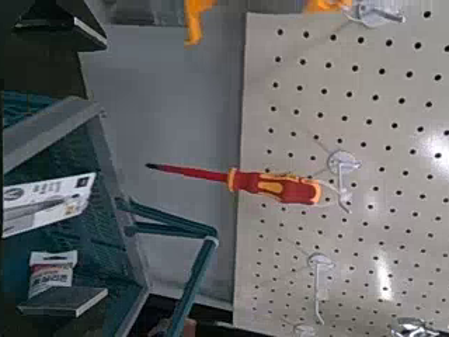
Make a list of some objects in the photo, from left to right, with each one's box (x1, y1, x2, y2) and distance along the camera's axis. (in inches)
1. teal metal basket: [3, 93, 142, 337]; 15.9 in
2. small white packet: [28, 250, 77, 298]; 15.3 in
3. red and yellow screwdriver: [146, 163, 321, 205]; 12.7 in
4. metal pegboard hook: [307, 253, 335, 324]; 18.5 in
5. metal pegboard hook: [327, 150, 362, 213]; 15.2 in

